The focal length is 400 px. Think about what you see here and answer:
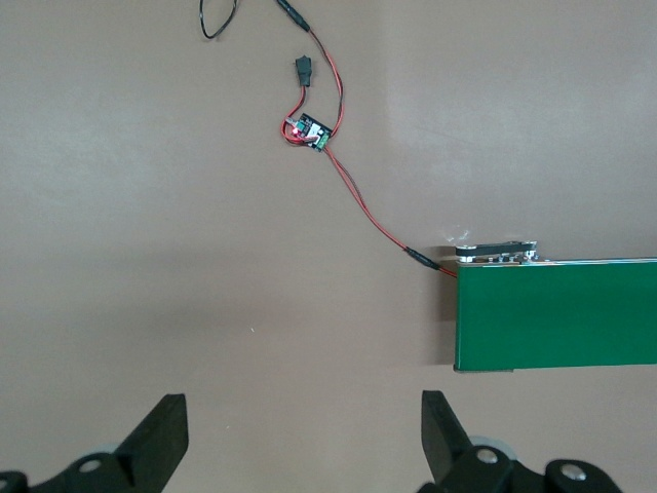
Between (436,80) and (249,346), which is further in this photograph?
(249,346)

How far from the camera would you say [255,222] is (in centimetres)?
59.1

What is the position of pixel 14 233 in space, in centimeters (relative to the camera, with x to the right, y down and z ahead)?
(-47.2, -2.6, 58.8)

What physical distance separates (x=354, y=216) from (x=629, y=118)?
0.423m

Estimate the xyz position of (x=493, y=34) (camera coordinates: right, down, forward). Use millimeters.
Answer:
(226, -303, 552)

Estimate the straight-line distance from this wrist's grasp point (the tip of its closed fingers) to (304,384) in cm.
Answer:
49.4

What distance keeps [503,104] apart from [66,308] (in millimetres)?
722

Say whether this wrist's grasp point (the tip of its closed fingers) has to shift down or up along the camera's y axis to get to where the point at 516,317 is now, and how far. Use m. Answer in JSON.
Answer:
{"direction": "down", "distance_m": 0.030}

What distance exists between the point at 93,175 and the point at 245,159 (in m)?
0.224

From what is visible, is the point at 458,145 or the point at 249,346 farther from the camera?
the point at 249,346

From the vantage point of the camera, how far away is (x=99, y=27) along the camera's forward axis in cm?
54.4

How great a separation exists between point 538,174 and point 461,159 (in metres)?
0.118

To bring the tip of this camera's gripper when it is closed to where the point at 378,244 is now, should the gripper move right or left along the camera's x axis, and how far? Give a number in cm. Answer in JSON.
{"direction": "right", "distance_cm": 8.0}

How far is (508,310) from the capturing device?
1.784ft

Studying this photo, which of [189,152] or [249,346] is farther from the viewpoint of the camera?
[249,346]

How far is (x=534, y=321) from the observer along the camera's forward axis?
54.5 cm

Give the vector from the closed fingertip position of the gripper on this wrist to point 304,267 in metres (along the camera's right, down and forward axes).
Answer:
(-0.031, -0.037, 0.439)

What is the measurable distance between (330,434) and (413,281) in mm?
287

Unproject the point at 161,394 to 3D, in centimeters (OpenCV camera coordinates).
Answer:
(-27.2, 23.0, 63.3)

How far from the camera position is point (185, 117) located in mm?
565

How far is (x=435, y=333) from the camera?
24.47 inches

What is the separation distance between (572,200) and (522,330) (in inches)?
8.38

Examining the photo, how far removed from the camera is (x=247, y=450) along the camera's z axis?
0.651 metres

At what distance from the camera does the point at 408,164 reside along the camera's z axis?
1.902 ft

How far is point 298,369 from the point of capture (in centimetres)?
62.9
